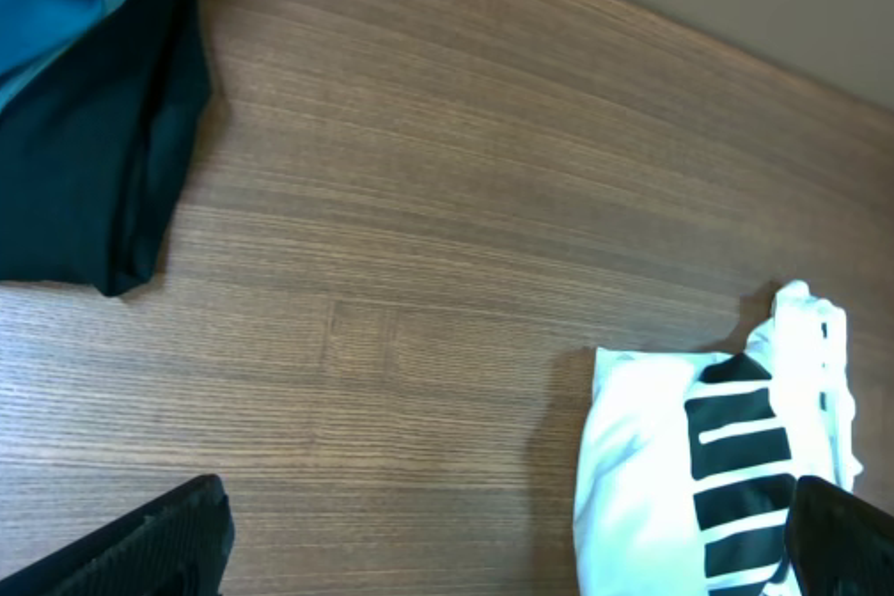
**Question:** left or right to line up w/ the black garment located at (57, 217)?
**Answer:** left

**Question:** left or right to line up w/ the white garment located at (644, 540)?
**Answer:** right

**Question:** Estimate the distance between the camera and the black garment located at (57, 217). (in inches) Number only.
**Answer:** 10.1

